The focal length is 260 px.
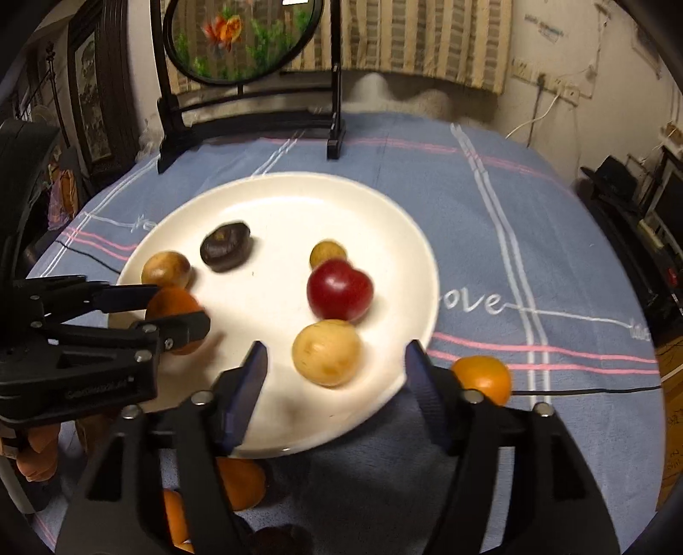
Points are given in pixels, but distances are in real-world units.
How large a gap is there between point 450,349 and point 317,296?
0.317 ft

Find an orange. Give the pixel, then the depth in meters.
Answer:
(170, 303), 0.146 meters

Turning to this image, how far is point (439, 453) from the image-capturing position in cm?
11.9

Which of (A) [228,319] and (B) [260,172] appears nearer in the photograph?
(A) [228,319]

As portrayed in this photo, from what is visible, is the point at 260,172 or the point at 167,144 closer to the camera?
the point at 260,172

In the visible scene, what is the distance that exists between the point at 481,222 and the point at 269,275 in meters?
0.22

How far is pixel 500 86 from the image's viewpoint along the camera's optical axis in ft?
1.85

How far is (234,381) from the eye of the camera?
84mm

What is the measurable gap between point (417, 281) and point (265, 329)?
10.9 centimetres

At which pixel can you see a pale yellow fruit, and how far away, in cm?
(327,353), 13.0 cm

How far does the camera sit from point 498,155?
35.6cm

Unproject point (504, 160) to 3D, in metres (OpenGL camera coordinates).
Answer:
(0.280, 0.200, -0.344)

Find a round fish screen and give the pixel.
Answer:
(238, 37)

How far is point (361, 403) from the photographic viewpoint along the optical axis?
120 mm

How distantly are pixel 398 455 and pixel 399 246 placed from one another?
148 millimetres

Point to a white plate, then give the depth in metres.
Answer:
(277,205), 0.253 metres

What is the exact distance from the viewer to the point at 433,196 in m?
0.28

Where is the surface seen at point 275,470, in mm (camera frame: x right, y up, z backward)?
(-35, -107, -115)

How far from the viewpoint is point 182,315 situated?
0.13 meters

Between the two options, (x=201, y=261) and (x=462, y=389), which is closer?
(x=462, y=389)

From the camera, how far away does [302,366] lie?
0.441 ft
